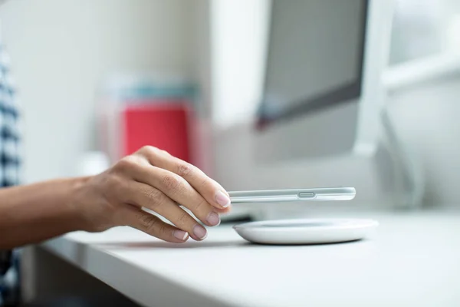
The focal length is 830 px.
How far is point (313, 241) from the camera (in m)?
0.56
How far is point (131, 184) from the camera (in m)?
0.60
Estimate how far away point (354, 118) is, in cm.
79.0
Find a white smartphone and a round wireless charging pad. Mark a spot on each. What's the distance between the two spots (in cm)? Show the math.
White smartphone: pixel (293, 195), depth ~ 56.5 cm
Round wireless charging pad: pixel (305, 231), depth ~ 55.3 cm
Difference across the image ~ 2.5 cm
Depth difference = 56.5 - 55.3 = 1.2 cm
Total distance = sqrt(difference across the image**2 + depth difference**2) = sqrt(2.5**2 + 1.2**2) = 2.8 cm
